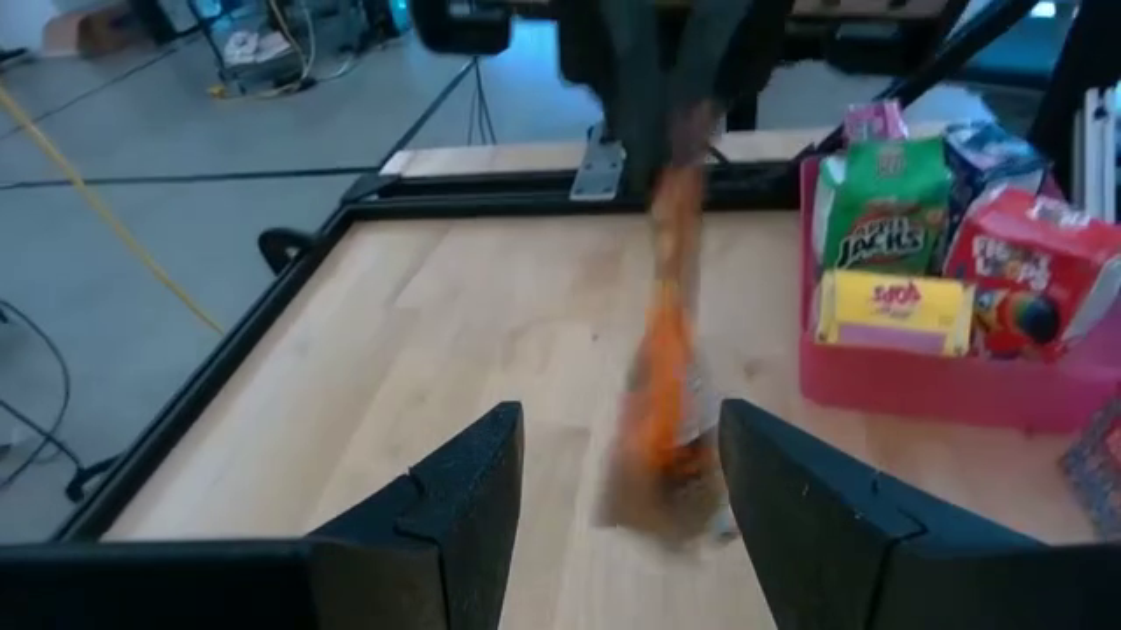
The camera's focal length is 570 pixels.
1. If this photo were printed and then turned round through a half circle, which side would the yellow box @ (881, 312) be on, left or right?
Left.
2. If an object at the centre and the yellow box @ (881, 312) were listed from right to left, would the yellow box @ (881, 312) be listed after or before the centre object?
Before.
